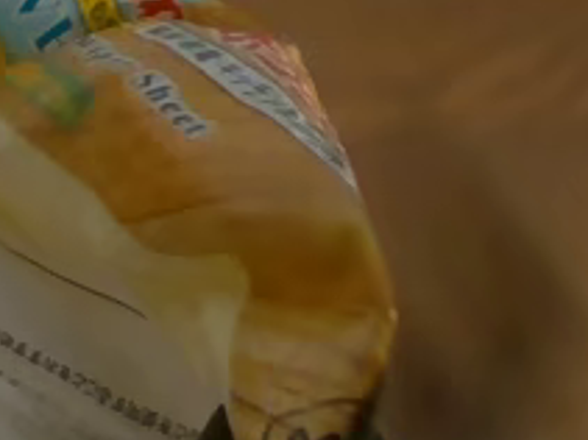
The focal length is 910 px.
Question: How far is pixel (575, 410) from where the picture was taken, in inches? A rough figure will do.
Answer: I'd estimate 20 inches.

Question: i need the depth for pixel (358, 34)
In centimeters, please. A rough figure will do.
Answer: Its depth is about 43 centimeters.

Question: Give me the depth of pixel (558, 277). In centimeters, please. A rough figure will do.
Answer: Depth: 52 centimeters.

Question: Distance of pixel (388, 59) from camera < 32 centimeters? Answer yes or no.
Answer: No

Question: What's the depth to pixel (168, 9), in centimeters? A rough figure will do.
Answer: About 19 centimeters from the camera.

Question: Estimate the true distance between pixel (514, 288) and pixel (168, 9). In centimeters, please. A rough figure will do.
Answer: ~35 centimeters

